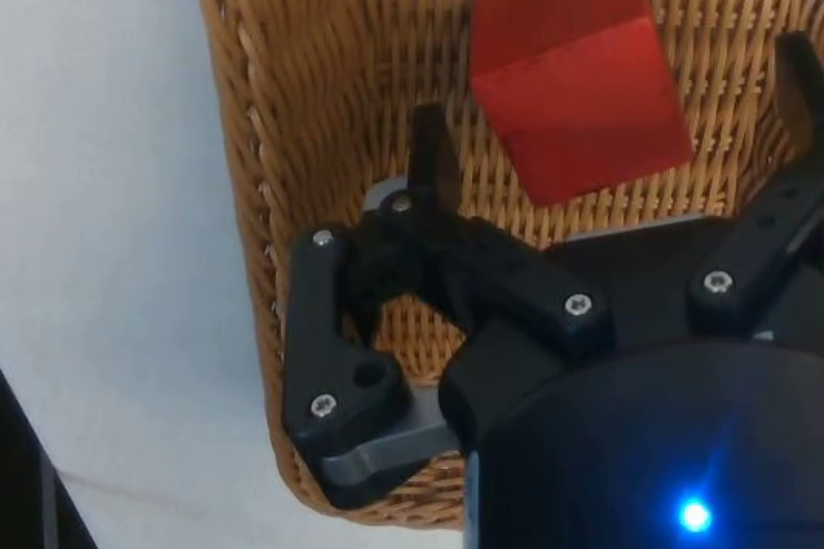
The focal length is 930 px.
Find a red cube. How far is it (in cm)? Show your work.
Pixel: (571, 79)
Edges: (480, 105), (661, 47)
Apparent size = sqrt((661 - 480)^2 + (105 - 47)^2) = 190 px
True size: about 4.9 cm
Distance from the camera = focal length * true size / apparent size = 930 * 4.9 / 190 = 24.0 cm
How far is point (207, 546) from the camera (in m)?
0.520
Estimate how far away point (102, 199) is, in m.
0.353
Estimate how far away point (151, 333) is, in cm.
40.3
